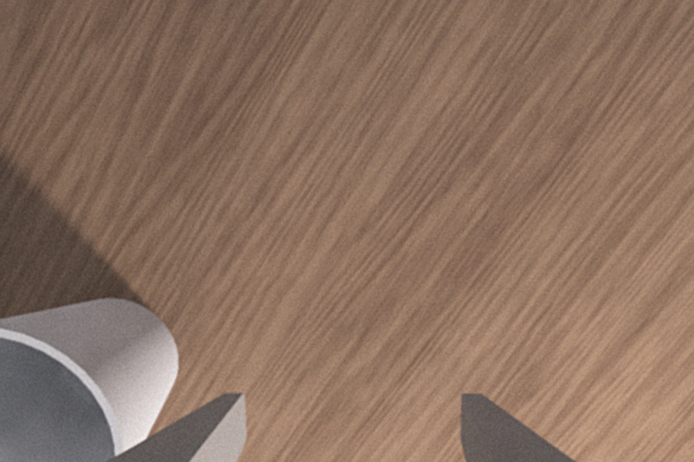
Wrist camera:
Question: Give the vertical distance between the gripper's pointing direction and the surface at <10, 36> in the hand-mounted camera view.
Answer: Estimate: 14.0 centimeters up.

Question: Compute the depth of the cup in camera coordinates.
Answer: The camera is 23.9 centimeters from the cup.

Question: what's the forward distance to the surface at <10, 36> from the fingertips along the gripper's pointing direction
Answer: Around 7.3 centimeters to go.

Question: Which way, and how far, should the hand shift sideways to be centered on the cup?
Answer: It's 14.4 centimeters to the left.

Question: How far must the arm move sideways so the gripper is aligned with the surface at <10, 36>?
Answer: Just about 15.2 centimeters to the left.

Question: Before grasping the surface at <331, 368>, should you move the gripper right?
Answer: No

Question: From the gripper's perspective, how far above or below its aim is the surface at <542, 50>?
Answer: Approximately 13.3 centimeters up.

